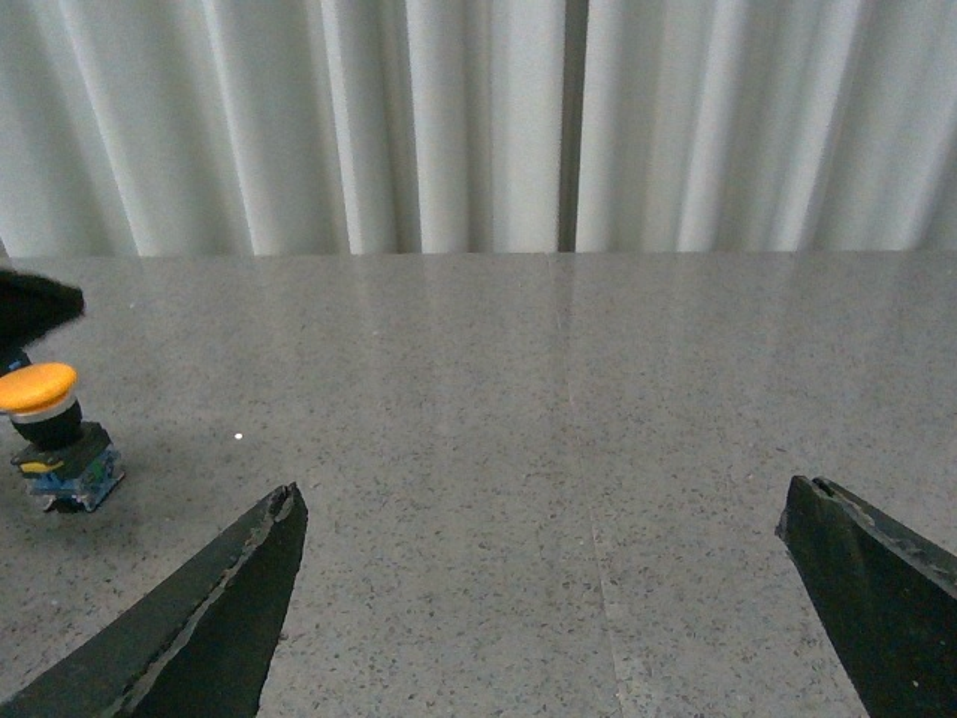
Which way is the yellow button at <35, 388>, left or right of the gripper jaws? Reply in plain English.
For the yellow button at <35, 388>, it's left.
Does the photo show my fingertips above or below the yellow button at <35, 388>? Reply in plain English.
The fingertips appear below the yellow button at <35, 388> in the photo.
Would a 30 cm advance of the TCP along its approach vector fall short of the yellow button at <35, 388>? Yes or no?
No
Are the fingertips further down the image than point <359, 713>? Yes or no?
No.
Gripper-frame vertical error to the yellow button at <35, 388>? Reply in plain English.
Move the gripper 8.7 cm down.
